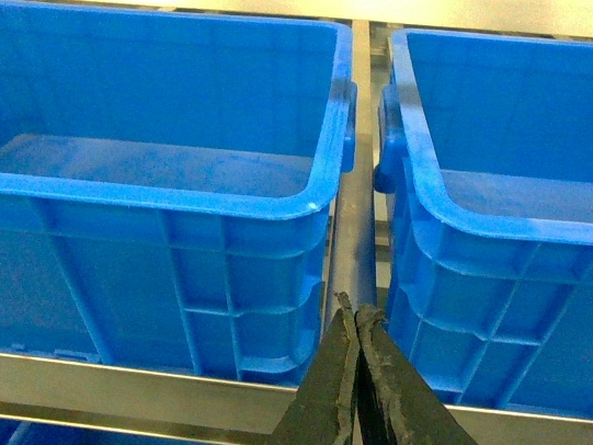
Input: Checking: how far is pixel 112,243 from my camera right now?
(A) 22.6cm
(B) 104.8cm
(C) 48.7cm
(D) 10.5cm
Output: A
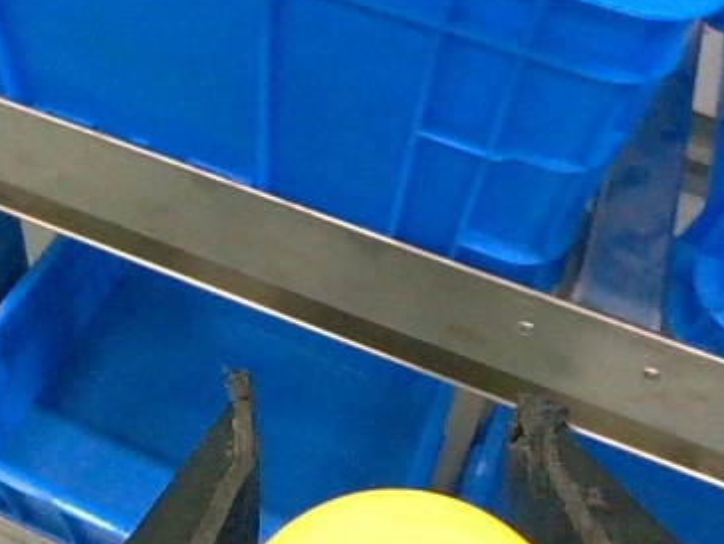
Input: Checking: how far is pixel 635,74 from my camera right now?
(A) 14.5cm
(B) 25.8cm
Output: B
